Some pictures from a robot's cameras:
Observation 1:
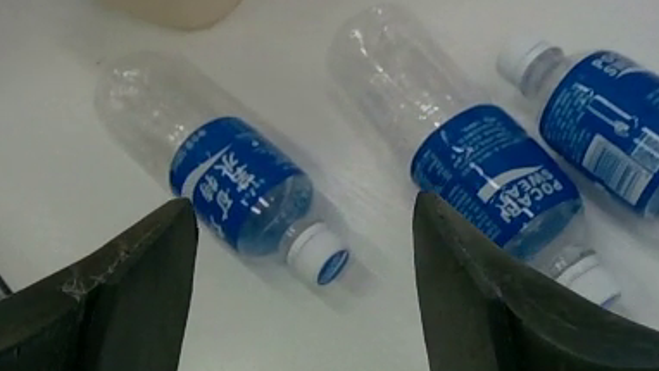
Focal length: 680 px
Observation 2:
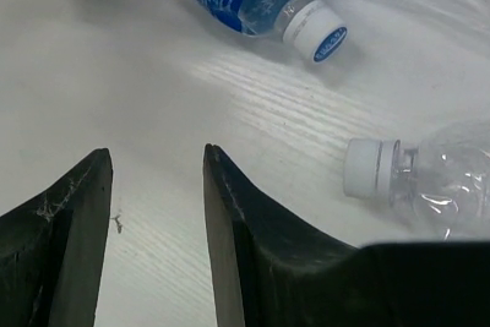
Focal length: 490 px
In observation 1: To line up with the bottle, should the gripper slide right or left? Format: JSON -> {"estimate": "left"}
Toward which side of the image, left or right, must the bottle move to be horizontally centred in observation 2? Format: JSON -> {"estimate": "left"}
